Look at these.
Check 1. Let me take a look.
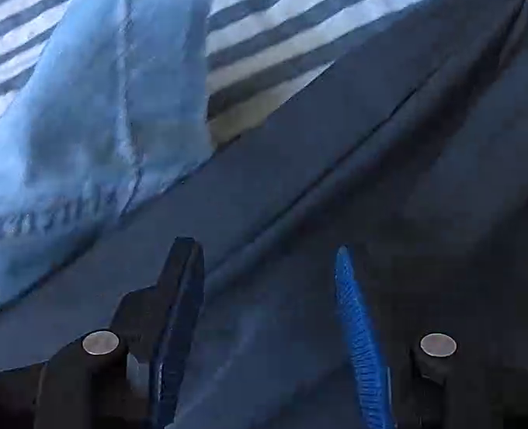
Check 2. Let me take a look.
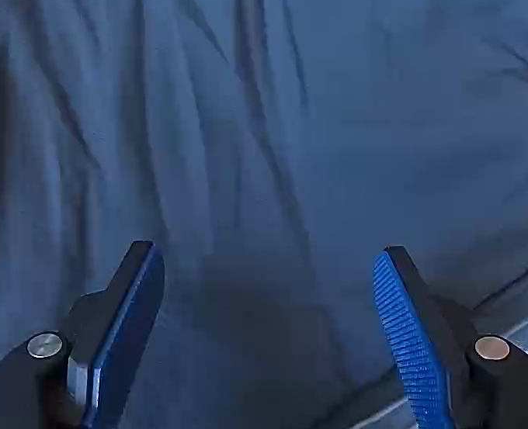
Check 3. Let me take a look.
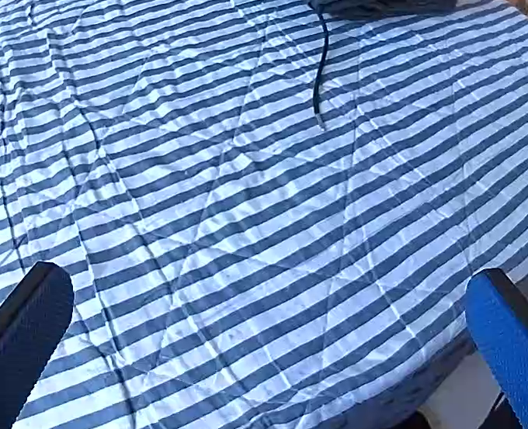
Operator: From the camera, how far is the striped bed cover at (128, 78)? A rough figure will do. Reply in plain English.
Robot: Relative to the camera, the striped bed cover at (128, 78) sits at a depth of 481 millimetres.
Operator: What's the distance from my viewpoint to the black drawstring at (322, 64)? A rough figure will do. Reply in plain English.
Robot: Seen from the camera, the black drawstring at (322, 64) lies at a depth of 520 millimetres.
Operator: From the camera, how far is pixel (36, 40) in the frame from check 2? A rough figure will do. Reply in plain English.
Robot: The estimated depth of pixel (36, 40) in the frame from check 2 from the camera is 163 millimetres.
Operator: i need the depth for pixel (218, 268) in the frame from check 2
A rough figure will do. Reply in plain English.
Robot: Pixel (218, 268) in the frame from check 2 is at a depth of 166 millimetres.
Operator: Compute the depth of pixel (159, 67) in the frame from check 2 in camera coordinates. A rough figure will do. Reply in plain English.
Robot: Looking through the camera, pixel (159, 67) in the frame from check 2 is about 178 millimetres away.
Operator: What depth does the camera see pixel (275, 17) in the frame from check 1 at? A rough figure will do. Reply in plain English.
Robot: Measured from the camera, pixel (275, 17) in the frame from check 1 is 255 millimetres away.
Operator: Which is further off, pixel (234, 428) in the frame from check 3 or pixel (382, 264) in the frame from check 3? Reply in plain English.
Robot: Comparing pixel (382, 264) in the frame from check 3 and pixel (234, 428) in the frame from check 3, the more distant object is pixel (382, 264) in the frame from check 3.
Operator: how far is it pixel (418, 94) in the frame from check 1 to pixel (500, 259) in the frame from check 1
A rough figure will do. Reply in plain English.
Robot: The distance of pixel (418, 94) in the frame from check 1 from pixel (500, 259) in the frame from check 1 is about 77 millimetres.
